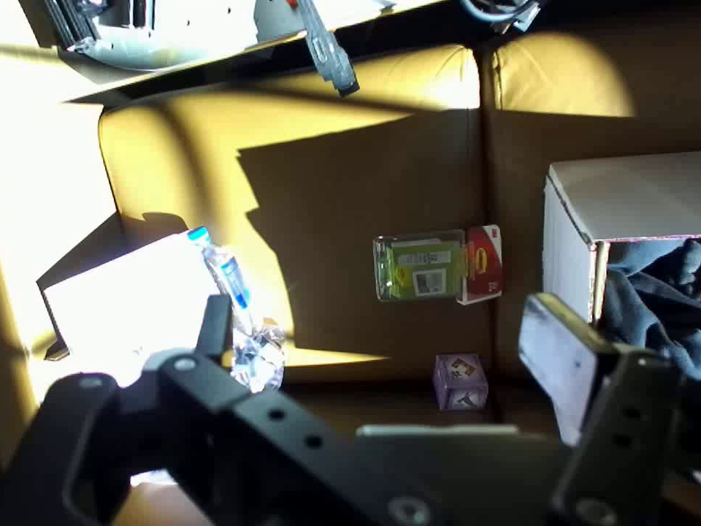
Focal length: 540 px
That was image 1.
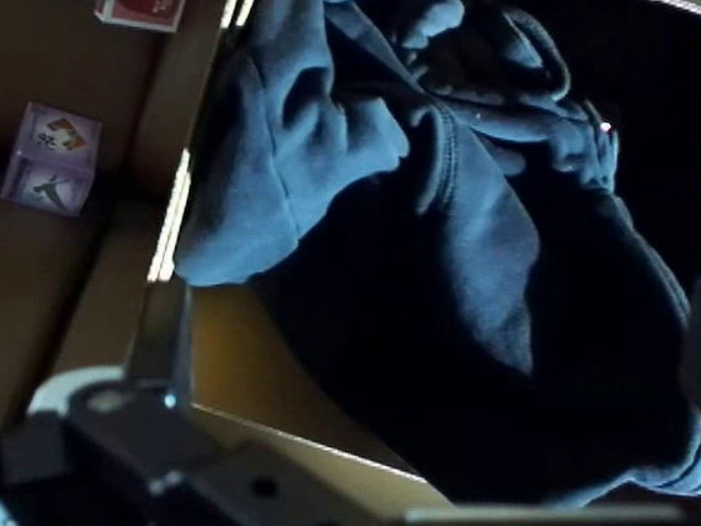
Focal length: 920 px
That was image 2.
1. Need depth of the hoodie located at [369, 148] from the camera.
Depth: 18.1 in.
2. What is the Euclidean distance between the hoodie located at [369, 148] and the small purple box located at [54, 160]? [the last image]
I'd say 13.9 in.
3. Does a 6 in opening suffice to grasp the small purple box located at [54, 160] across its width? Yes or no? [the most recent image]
yes
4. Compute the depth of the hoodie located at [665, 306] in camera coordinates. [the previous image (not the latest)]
It's about 20.2 in away.
